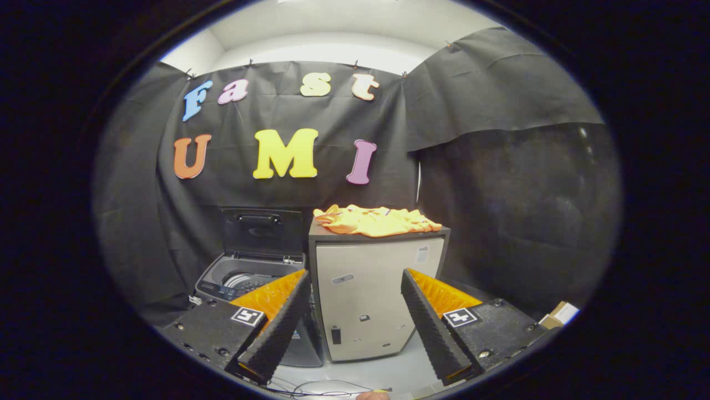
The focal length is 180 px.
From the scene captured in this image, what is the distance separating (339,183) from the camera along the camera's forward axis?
0.986 m

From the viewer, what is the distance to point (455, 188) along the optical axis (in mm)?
769

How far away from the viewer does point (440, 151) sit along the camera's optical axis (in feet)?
2.738

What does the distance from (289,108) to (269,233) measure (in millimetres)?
791

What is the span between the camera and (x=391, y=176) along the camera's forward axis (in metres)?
1.019

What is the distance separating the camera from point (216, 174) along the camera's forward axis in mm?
769

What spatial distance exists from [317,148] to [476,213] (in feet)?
2.892

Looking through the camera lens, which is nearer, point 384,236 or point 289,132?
point 384,236

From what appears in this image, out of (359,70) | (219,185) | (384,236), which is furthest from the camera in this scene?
(359,70)

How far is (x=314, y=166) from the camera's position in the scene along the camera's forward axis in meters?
0.933

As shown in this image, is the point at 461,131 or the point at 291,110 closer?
the point at 461,131

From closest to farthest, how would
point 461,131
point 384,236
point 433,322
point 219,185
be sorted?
point 433,322, point 384,236, point 461,131, point 219,185

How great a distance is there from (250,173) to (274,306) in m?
0.968

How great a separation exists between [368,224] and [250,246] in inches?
19.90

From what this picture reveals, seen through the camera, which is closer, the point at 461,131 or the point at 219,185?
the point at 461,131

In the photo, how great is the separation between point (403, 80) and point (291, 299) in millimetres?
1489

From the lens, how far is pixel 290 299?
0.293 ft

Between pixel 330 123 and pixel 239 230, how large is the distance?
797 mm

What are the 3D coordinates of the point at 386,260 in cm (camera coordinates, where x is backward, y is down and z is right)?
(-39.4, 15.8, 6.3)

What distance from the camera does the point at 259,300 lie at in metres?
0.081

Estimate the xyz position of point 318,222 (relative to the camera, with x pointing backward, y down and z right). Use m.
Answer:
(-0.487, 0.065, -0.116)

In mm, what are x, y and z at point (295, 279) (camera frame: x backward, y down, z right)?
(-123, 71, -51)

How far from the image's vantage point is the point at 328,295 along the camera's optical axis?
358mm
